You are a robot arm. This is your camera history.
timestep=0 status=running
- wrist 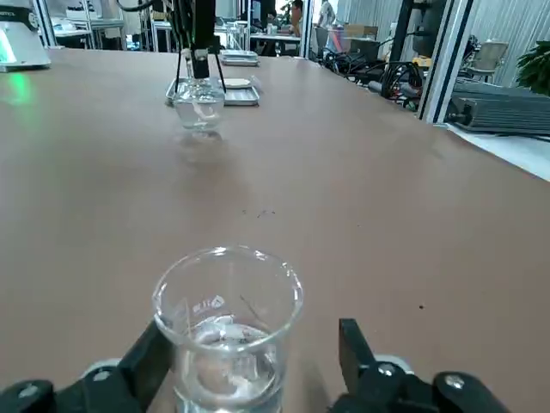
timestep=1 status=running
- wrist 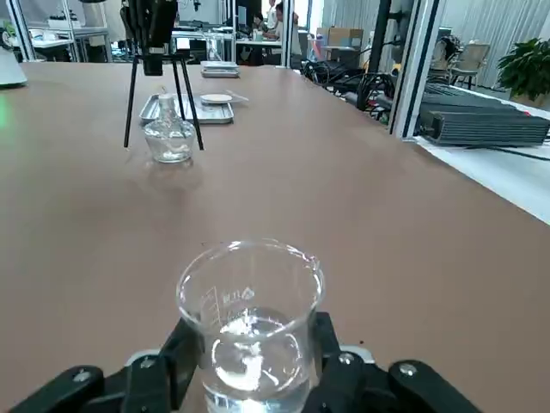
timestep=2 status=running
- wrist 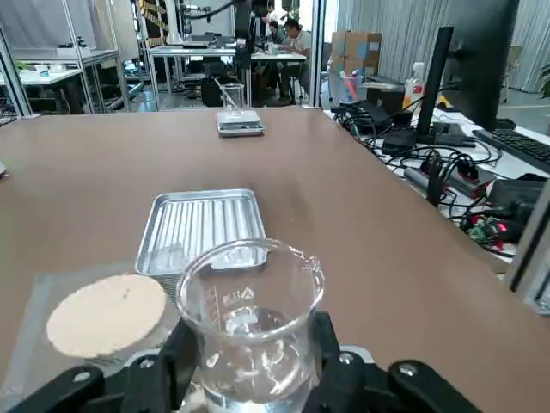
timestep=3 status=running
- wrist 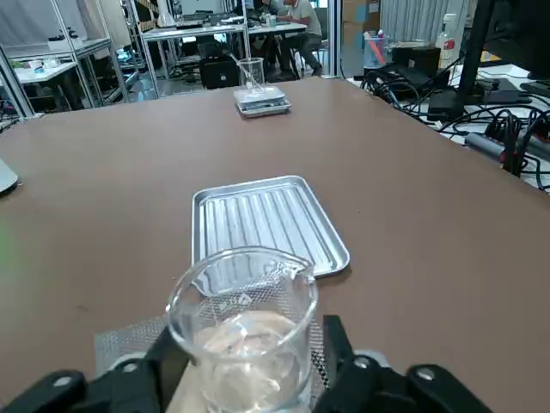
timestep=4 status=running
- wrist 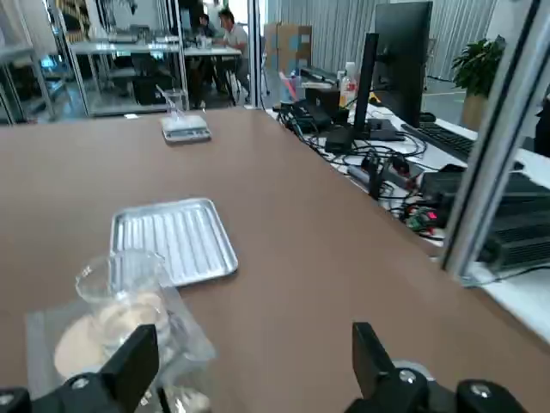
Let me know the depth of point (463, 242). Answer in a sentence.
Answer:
Its depth is about 49.8 centimetres.
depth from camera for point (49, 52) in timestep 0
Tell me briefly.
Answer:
Looks like 126.8 centimetres.
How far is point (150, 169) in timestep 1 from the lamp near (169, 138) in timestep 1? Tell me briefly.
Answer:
Close to 5.3 centimetres.
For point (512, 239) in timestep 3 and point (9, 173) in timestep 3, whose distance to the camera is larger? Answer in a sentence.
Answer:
It's point (9, 173) in timestep 3.
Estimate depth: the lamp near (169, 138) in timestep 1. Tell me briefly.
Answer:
Depth: 49.2 centimetres.
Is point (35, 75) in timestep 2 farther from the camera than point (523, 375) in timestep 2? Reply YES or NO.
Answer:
YES
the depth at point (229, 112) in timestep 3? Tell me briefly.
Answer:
102.1 centimetres from the camera.
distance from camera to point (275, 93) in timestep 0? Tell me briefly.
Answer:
Approximately 85.1 centimetres.
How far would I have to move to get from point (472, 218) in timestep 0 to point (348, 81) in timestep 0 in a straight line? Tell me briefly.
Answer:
Estimated: 91.1 centimetres.
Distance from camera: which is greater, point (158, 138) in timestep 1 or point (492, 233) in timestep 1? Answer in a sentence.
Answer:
I think point (158, 138) in timestep 1.
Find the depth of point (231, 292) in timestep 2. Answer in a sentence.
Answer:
It's 16.8 centimetres away.
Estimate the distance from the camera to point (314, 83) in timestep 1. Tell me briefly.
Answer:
132.0 centimetres or so.
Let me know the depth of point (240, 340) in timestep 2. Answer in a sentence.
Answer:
Its depth is about 12.0 centimetres.
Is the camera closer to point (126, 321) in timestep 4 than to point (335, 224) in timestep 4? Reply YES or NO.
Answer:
YES
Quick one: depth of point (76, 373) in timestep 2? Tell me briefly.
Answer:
Somewhere near 9.8 centimetres.
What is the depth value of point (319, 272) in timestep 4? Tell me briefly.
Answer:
Somewhere near 54.6 centimetres.
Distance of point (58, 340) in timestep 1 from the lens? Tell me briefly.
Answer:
About 22.7 centimetres.
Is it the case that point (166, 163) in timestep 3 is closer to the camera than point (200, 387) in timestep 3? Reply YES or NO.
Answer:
NO
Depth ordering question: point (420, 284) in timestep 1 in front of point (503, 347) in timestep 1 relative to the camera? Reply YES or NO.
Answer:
NO
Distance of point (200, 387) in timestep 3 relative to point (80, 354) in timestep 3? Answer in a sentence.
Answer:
It comes to 28.2 centimetres.
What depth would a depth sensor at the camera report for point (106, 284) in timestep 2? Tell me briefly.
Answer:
27.6 centimetres or so.
